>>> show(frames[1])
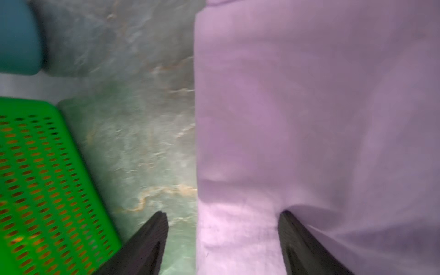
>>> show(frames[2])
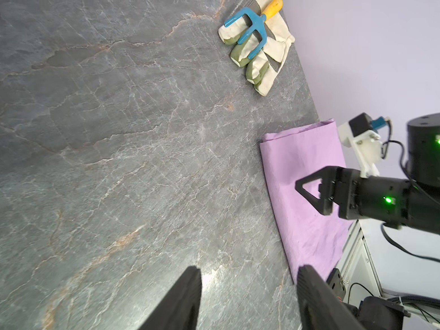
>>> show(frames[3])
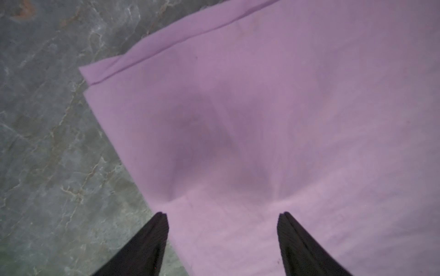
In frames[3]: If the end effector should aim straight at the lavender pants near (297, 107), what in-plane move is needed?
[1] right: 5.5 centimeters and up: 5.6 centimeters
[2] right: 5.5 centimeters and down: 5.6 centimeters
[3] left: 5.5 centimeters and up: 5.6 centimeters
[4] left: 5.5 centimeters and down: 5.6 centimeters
1
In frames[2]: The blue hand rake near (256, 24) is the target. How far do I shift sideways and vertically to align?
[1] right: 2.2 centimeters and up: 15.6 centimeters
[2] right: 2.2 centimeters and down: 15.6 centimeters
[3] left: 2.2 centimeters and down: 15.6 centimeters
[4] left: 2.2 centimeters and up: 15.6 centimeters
1
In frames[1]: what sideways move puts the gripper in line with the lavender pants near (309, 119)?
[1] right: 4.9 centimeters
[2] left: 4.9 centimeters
1
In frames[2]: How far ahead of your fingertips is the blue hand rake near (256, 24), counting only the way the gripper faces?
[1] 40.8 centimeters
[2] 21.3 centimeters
1
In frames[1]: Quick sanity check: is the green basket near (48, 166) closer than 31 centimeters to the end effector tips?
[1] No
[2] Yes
2
